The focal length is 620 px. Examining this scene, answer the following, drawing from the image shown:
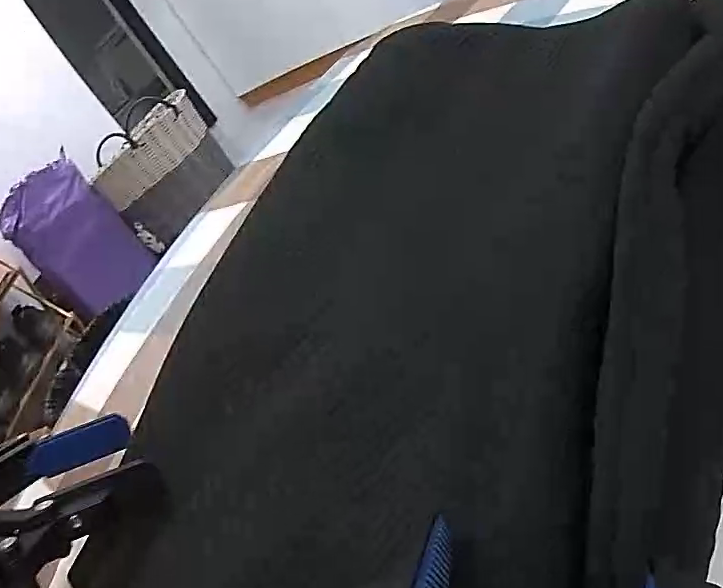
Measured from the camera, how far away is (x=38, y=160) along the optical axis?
1838 millimetres

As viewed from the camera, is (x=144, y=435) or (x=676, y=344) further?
(x=144, y=435)

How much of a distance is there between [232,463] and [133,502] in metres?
0.05

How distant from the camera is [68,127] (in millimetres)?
1902

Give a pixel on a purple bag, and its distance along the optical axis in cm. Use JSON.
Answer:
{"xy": [70, 239], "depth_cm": 161.1}

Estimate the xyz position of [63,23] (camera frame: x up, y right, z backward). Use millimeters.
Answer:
(1540, -1770, -2929)

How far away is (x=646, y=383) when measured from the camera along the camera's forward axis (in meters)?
0.12

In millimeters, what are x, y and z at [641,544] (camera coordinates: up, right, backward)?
(-49, 53, -102)

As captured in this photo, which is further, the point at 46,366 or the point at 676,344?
the point at 46,366

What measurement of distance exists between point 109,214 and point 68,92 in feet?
1.97

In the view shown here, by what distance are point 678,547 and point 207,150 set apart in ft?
5.77

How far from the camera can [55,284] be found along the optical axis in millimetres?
1634

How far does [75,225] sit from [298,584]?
1.69 meters

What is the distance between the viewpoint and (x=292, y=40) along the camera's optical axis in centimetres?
267.2

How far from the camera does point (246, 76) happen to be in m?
2.97

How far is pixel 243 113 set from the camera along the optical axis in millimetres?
3122

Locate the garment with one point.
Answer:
(424, 316)

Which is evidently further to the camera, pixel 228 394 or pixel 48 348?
pixel 48 348

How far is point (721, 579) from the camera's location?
117 mm
